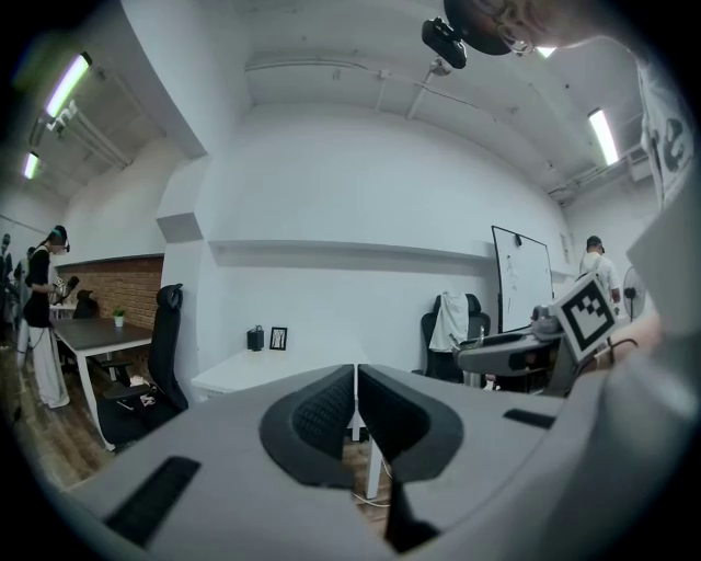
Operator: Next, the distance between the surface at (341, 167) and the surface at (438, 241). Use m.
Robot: 0.938 m
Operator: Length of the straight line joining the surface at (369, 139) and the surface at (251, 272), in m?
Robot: 1.492 m
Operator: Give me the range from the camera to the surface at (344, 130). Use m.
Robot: 1.184 m
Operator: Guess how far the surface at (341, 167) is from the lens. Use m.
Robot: 1.120 m
